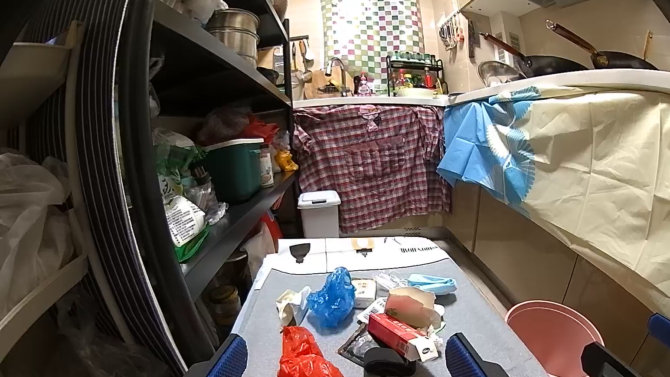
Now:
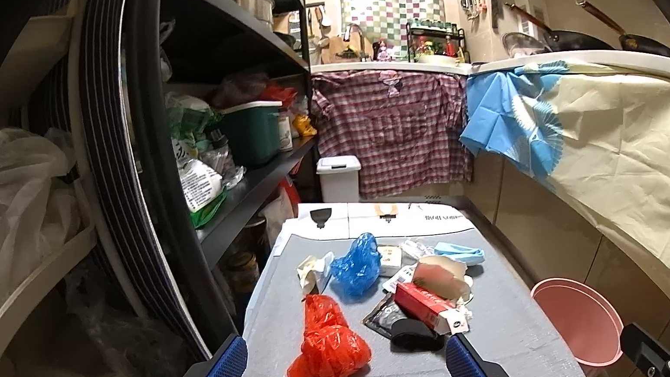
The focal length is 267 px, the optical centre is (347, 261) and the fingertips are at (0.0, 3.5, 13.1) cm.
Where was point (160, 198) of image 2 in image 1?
[147, 232]
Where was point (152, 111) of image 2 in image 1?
[141, 150]
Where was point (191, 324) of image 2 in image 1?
[176, 351]
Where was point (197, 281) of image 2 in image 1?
[181, 312]
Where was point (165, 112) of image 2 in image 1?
[153, 149]
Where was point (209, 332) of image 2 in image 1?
[192, 360]
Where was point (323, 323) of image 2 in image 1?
[298, 353]
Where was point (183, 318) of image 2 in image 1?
[168, 345]
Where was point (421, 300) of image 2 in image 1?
[392, 330]
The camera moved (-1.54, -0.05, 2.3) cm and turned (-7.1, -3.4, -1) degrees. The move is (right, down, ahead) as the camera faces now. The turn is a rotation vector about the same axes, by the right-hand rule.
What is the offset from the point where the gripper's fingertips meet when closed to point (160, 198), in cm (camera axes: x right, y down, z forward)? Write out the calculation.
Match in image 1: (147, 232)
Lens distortion: too large to triangulate
Depth ~ 21.6 cm
Right of the camera ~ -18.9 cm
Down from the camera ~ -6.4 cm
Offset = (right, down, depth) - fingertips = (-18.9, -6.4, 21.6) - (0.0, 3.5, 13.1) = (-18.9, -9.9, 8.5) cm
Between the fingers? no
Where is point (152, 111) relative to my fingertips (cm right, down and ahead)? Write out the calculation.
Match in image 1: (141, 150)
Lens distortion: too large to triangulate
Depth ~ 17.4 cm
Right of the camera ~ -18.7 cm
Down from the camera ~ -14.5 cm
Offset = (right, down, depth) - fingertips = (-18.7, -14.5, 17.4) - (0.0, 3.5, 13.1) = (-18.7, -18.0, 4.3) cm
Between the fingers? no
